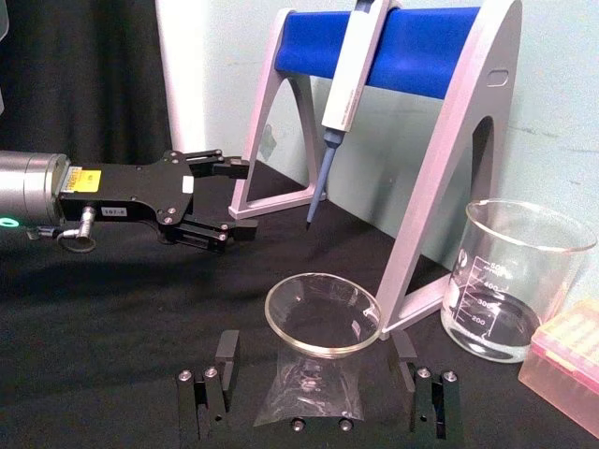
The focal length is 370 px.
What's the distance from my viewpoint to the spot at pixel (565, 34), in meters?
Somewhere near 0.302 metres.
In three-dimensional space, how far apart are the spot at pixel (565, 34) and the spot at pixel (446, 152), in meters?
They're about 0.151 metres apart.
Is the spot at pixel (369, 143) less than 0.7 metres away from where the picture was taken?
Yes.
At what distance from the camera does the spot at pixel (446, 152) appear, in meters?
0.279 metres from the camera.
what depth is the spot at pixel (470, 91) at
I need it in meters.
About 0.264 metres.
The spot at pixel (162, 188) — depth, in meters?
Around 0.296 metres.
